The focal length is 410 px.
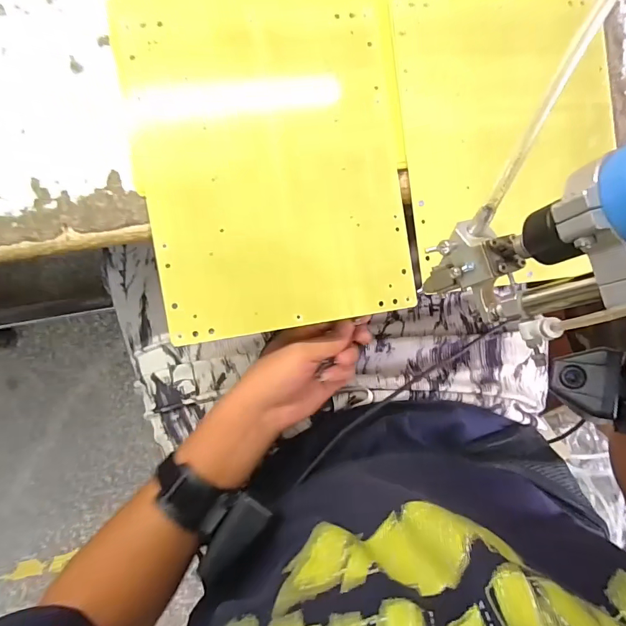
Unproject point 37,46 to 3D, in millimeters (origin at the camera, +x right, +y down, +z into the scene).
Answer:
(-200, -195, 313)

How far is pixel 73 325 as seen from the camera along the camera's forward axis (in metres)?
1.03

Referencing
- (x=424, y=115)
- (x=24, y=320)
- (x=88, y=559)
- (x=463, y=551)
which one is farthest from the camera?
(x=24, y=320)

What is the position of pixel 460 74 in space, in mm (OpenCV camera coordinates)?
(125, -201, 337)

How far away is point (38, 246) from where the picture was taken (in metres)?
0.31

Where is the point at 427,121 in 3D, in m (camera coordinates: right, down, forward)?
(0.097, -0.162, 0.336)

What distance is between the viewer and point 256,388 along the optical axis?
13.44 inches

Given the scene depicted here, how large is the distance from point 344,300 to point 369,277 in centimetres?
2.8

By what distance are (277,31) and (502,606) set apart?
0.40m

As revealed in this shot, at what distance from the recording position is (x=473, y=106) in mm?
335

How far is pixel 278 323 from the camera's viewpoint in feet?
1.05

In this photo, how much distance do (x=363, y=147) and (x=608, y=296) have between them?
0.23 m

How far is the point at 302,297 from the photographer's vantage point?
0.32 metres

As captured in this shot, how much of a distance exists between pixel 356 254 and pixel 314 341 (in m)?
0.08

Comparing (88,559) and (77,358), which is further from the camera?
(77,358)

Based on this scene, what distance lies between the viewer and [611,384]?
182 millimetres

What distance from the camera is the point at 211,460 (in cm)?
32.2

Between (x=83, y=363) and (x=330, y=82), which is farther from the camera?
(x=83, y=363)

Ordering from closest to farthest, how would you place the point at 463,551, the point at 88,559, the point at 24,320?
1. the point at 463,551
2. the point at 88,559
3. the point at 24,320

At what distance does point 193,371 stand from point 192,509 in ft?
0.47

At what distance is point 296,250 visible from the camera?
12.74 inches

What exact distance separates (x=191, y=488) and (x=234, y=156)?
258 mm

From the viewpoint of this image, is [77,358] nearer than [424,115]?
No
